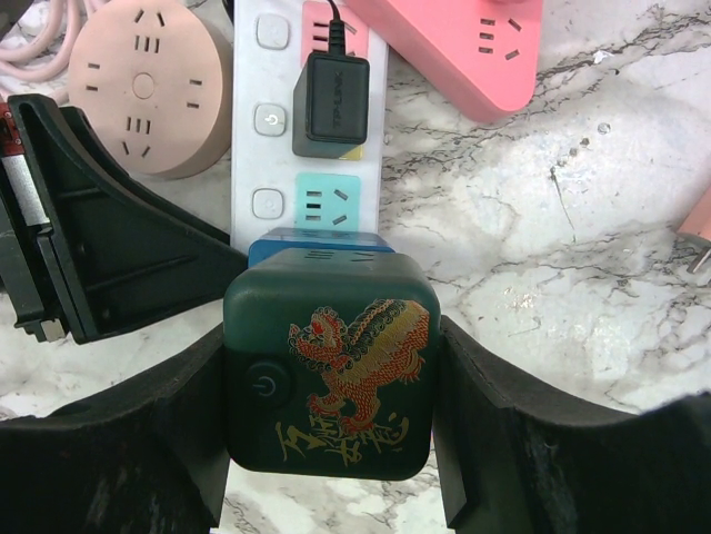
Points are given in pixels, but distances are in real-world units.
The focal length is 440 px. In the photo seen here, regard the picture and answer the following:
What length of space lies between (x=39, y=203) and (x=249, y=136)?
0.10 m

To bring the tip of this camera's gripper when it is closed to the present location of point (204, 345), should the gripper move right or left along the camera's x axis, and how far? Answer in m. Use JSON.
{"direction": "left", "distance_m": 0.035}

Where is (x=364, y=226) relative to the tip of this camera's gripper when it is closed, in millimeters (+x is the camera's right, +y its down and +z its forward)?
(9, -43, 86)

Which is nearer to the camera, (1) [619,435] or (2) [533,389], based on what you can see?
(1) [619,435]

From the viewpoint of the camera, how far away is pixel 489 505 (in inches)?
3.31

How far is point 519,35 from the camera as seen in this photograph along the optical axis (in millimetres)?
206

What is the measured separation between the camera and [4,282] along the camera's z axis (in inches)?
6.60

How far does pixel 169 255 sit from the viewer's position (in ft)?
0.65

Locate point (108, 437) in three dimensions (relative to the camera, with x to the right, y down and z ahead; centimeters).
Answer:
(-3.8, 2.5, 6.5)

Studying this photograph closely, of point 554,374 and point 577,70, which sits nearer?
point 577,70

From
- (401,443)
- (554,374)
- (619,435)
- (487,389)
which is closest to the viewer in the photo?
(619,435)

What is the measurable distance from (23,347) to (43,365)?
0.068 ft

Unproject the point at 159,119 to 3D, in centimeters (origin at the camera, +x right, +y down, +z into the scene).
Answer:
(-11.5, -8.7, 25.0)

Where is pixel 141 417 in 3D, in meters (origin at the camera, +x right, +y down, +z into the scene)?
(-0.038, 0.026, 0.075)

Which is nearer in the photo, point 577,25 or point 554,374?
point 577,25

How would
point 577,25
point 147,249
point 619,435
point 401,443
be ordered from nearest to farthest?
1. point 619,435
2. point 401,443
3. point 147,249
4. point 577,25

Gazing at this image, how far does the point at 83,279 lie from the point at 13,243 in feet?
0.09

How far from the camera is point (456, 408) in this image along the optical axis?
4.33 inches

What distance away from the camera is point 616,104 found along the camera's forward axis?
0.763 feet

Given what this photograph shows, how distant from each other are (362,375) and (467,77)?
161mm

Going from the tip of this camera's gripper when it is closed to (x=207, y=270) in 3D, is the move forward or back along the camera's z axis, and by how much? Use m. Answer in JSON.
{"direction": "forward", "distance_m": 0.059}

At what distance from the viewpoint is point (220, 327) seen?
13.1 centimetres

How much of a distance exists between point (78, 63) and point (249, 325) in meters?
0.24

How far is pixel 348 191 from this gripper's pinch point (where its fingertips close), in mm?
101

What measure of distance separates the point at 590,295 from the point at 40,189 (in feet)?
0.89

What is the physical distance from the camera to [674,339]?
24.4 cm

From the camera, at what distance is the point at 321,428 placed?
0.11m
